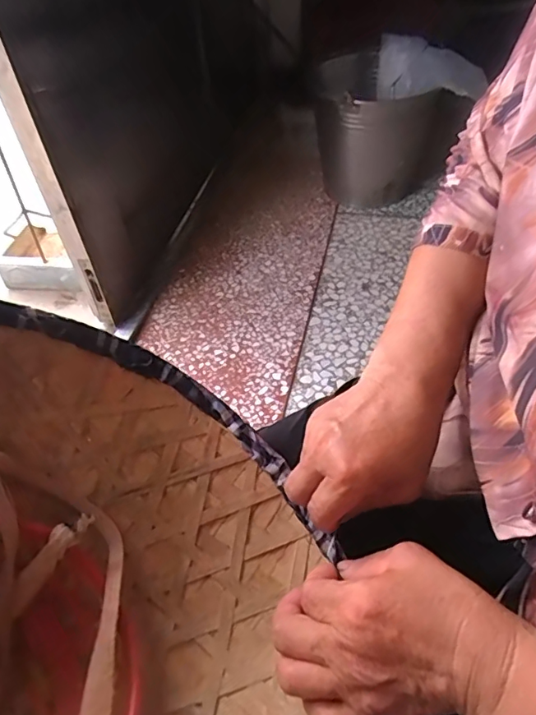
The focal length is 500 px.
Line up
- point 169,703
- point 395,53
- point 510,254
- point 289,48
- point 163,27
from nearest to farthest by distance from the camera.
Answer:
point 510,254, point 169,703, point 395,53, point 163,27, point 289,48

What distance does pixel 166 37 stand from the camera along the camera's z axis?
1499 millimetres

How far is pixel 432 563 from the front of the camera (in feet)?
0.927

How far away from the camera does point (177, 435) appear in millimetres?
384

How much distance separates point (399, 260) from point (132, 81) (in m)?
0.968

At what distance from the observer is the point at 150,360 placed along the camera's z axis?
388mm

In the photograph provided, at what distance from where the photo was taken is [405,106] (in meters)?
1.077

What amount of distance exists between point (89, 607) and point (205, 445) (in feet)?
0.435

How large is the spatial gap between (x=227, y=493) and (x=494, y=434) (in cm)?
19.0

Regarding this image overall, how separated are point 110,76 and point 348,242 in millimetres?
828

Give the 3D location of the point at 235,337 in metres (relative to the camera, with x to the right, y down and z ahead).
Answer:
(-0.068, -0.042, 1.037)

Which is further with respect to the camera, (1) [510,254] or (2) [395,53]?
(2) [395,53]

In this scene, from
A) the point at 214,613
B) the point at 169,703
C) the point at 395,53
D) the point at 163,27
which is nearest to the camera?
the point at 169,703

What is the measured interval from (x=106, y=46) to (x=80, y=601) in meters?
1.467

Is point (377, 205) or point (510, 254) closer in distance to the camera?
point (510, 254)

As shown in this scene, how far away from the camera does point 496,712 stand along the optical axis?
0.777 ft

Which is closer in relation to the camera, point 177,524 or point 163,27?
point 177,524

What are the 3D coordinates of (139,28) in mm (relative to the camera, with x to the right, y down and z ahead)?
(-366, -937, 1419)

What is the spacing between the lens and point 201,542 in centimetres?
35.8

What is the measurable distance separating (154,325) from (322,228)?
1.676 ft

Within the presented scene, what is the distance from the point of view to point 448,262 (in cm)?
36.1

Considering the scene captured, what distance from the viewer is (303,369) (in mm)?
963

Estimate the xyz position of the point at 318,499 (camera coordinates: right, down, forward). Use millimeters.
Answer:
(33, 92, 322)
